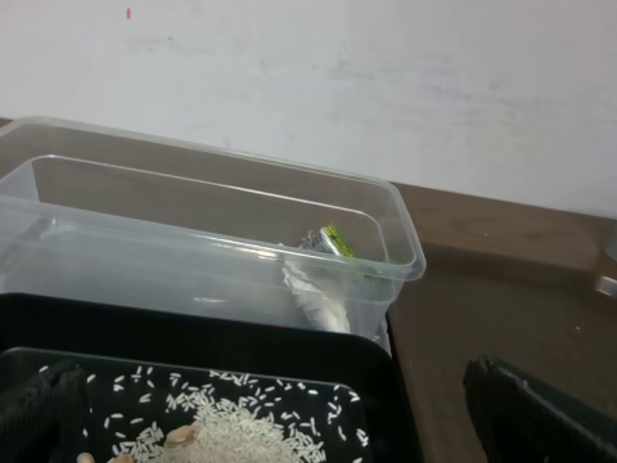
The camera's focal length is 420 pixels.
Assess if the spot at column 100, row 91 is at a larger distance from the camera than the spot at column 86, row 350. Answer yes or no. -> Yes.
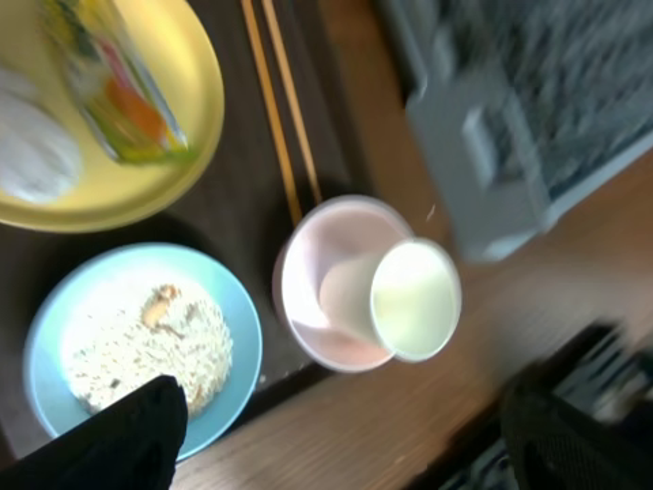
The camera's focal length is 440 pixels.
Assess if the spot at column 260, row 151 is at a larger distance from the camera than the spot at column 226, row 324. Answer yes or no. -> Yes.
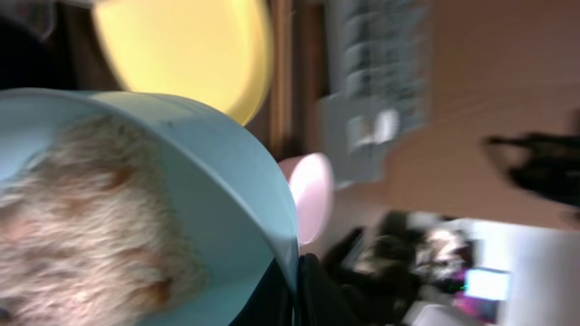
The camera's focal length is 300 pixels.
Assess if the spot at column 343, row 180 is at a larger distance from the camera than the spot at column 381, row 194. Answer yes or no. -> No.
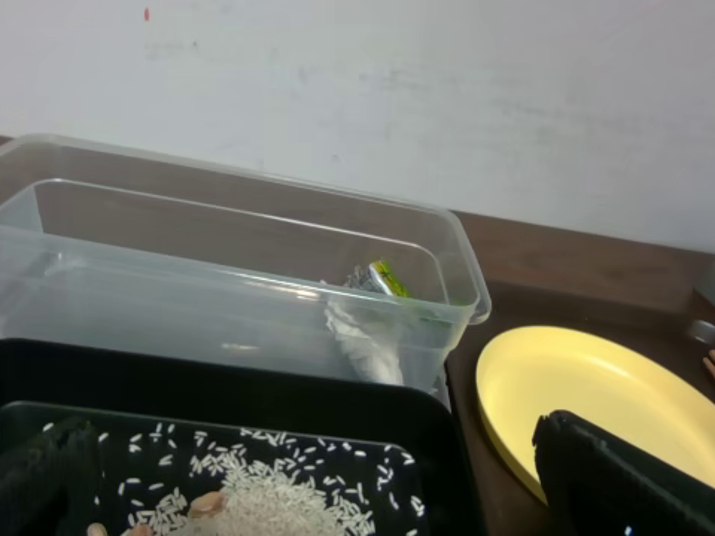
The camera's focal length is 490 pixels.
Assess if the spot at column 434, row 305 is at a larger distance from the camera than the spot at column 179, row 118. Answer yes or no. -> No.
